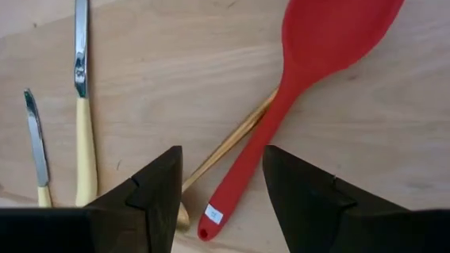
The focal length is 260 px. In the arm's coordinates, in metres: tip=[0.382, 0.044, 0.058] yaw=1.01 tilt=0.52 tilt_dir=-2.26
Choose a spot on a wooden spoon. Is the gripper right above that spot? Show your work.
Wooden spoon: at (230, 143)
Going straight down, the gripper lands at: (260, 120)
Gap right in the image ≈ -0.020 m
Gap up in the image ≈ -0.021 m
Image right, in the arm's axes = (cos(yaw), sin(yaw)) = (cos(1.01), sin(1.01)) = (0.532, 0.847)
Image up, in the arm's axes = (-sin(yaw), cos(yaw)) = (-0.847, 0.532)
Move = gap right × image right + gap up × image up = -0.020 × (0.532, 0.847) + (-0.021) × (-0.847, 0.532) = (0.007, -0.028) m
Goal = tip + move = (0.382, 0.044) + (0.007, -0.028) = (0.389, 0.016) m
Length of the move = √(0.007² + (-0.028)²) = 0.029 m
Lined up (within 0.02 m)? 0.029 ≥ 0.02, so no
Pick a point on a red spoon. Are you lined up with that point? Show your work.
Red spoon: at (315, 63)
Going straight down, the gripper lands at: (260, 120)
Gap right in the image ≈ 0.027 m
Gap up in the image ≈ 0.036 m
Image right, in the arm's axes = (cos(yaw), sin(yaw)) = (cos(1.01), sin(1.01)) = (0.532, 0.847)
Image up, in the arm's axes = (-sin(yaw), cos(yaw)) = (-0.847, 0.532)
Move = gap right × image right + gap up × image up = 0.027 × (0.532, 0.847) + 0.036 × (-0.847, 0.532) = (-0.016, 0.042) m
Goal = tip + move = (0.382, 0.044) + (-0.016, 0.042) = (0.366, 0.086) m
Length of the move = √((-0.016)² + 0.042²) = 0.045 m
Lined up (within 0.02 m)? 0.045 ≥ 0.02, so no
